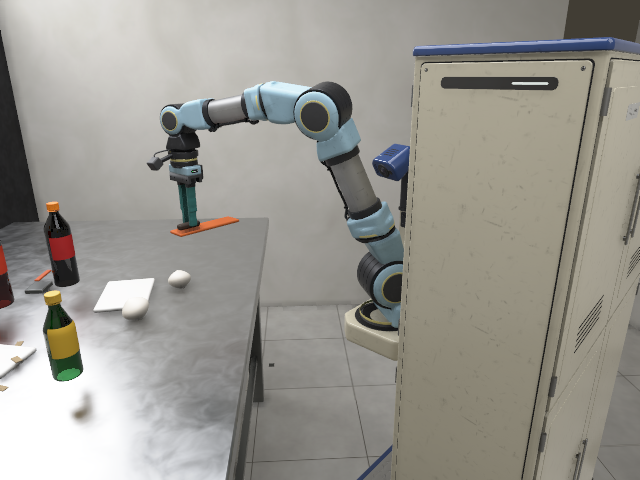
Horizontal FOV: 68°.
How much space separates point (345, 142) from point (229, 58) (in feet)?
6.23

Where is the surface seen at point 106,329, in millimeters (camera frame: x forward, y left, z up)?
(1132, 507, -213)

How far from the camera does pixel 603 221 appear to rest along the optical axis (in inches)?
27.51

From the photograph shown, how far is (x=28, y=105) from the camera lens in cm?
260.3

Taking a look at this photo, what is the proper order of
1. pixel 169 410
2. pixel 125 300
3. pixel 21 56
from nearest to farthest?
1. pixel 169 410
2. pixel 125 300
3. pixel 21 56

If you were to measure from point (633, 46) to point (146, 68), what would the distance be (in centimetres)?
247.8

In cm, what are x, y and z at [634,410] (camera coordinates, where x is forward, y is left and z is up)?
(212.8, -140.5, -76.1)

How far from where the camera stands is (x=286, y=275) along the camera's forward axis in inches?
118.94

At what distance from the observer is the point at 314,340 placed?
2.70 meters

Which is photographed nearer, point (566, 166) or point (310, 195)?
point (566, 166)

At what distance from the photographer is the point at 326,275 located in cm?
303.7

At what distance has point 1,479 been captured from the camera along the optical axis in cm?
71.2

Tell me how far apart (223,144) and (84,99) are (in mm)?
779

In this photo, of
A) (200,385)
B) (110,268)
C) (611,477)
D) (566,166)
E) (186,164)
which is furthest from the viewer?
(611,477)

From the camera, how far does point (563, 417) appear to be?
31.81 inches

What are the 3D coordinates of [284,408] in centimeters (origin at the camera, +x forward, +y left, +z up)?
(214.7, 16.0, -75.9)

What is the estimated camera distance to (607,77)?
554 millimetres

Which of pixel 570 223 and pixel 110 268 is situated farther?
pixel 110 268

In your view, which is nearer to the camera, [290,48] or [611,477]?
[611,477]

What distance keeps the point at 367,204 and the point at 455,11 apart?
2.05 meters

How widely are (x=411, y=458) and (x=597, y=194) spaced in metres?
0.57

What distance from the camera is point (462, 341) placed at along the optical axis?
75.7 cm

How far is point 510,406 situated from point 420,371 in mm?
156
